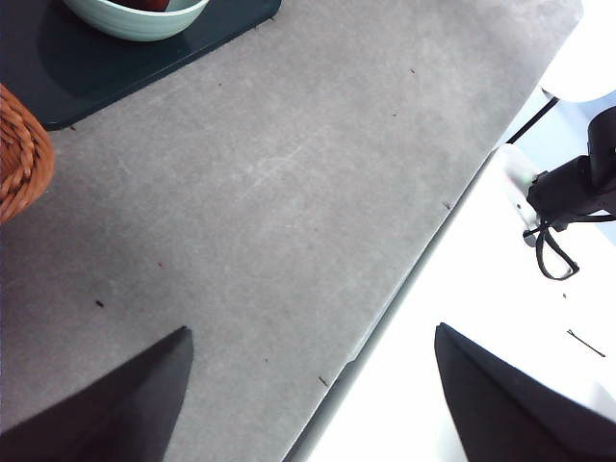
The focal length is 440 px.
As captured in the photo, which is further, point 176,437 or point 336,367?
point 336,367

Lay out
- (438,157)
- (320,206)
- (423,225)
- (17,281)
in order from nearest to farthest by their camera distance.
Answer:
1. (17,281)
2. (320,206)
3. (423,225)
4. (438,157)

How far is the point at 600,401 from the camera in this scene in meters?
0.435

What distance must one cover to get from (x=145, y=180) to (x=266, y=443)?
195 millimetres

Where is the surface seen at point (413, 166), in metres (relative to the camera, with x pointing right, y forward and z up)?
(0.097, 0.433, 0.064)

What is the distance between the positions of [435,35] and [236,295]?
0.408 meters

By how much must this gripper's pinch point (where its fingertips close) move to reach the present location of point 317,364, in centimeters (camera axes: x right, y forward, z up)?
(0.0, 19.5, -6.7)

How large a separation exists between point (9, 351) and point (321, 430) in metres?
0.197

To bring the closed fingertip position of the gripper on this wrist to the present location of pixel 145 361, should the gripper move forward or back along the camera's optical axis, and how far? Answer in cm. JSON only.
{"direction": "back", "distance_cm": 2.4}

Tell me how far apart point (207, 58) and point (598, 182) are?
378 millimetres

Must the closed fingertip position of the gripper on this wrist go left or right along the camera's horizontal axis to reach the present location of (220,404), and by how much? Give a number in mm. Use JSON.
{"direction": "left", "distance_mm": 61}

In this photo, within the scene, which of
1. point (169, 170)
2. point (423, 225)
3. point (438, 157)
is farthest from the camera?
point (438, 157)

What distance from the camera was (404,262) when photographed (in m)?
0.386

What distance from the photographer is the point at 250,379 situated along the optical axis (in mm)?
293

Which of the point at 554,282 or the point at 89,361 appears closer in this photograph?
the point at 89,361

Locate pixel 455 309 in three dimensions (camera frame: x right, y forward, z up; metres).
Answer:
(0.126, 0.392, -0.070)

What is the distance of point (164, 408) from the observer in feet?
0.337

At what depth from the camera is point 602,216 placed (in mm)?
438

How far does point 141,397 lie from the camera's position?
0.304 ft

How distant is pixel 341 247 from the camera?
362 mm

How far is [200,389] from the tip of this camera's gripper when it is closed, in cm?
18.5

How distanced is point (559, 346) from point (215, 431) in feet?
1.131

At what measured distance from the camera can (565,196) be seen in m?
0.454

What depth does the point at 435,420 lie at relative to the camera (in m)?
0.344

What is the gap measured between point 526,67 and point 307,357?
1.691ft

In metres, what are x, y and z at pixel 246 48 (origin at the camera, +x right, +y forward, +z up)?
(-0.061, 0.389, 0.162)

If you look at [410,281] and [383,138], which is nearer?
[410,281]
